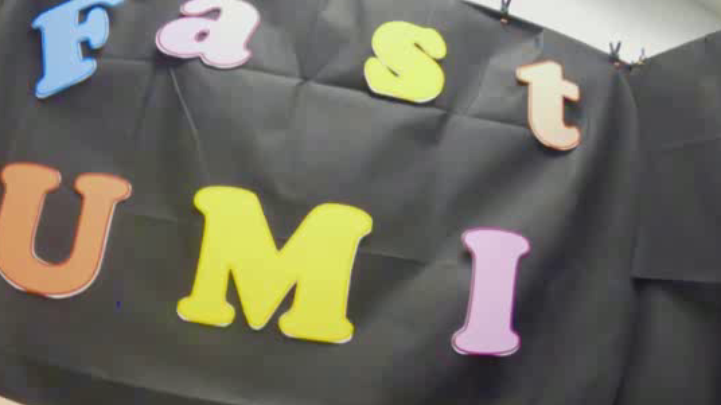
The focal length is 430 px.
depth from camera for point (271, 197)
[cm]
85.4 cm
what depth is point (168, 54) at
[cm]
90.2 cm
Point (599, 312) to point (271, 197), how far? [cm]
82.5 cm
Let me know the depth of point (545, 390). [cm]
84.1 cm
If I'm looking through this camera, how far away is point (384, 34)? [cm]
100.0 cm
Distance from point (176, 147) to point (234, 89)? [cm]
19.4 cm
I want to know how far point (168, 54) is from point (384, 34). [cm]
51.7 cm
